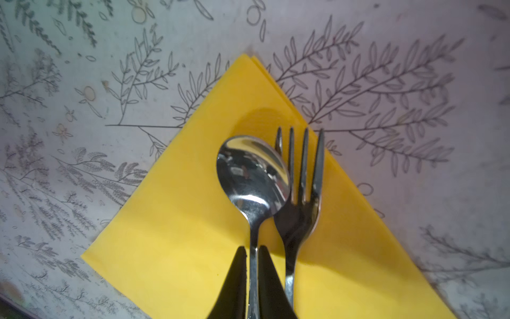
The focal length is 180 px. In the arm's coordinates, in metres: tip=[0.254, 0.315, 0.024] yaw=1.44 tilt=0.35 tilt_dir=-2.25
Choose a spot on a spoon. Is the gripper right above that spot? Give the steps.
Spoon: pixel (257, 193)
Where the gripper would land: (251, 255)
Offset right in the image ≈ 0.005 m
Offset up in the image ≈ 0.039 m
Image right, in the arm's axes = (cos(yaw), sin(yaw)) = (cos(1.44), sin(1.44)) = (0.130, 0.991)
Image up, in the arm's axes = (-sin(yaw), cos(yaw)) = (-0.991, 0.130)
Move = offset right × image right + offset up × image up = 0.005 × (0.130, 0.991) + 0.039 × (-0.991, 0.130) = (-0.038, 0.010) m
Target = tip + move = (0.254, 0.315) + (-0.038, 0.010) = (0.216, 0.325) m
Length of the move = √((-0.038)² + 0.010²) = 0.039 m
Lined up (within 0.02 m)? 0.039 ≥ 0.02, so no
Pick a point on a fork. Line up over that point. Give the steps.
Fork: pixel (296, 218)
Where the gripper would land: (251, 255)
Offset right in the image ≈ 0.022 m
Offset up in the image ≈ 0.022 m
Image right, in the arm's axes = (cos(yaw), sin(yaw)) = (cos(1.44), sin(1.44)) = (0.130, 0.991)
Image up, in the arm's axes = (-sin(yaw), cos(yaw)) = (-0.991, 0.130)
Move = offset right × image right + offset up × image up = 0.022 × (0.130, 0.991) + 0.022 × (-0.991, 0.130) = (-0.019, 0.025) m
Target = tip + move = (0.254, 0.315) + (-0.019, 0.025) = (0.235, 0.340) m
Length of the move = √((-0.019)² + 0.025²) = 0.031 m
Lined up before the move (within 0.02 m)? 0.031 ≥ 0.02, so no
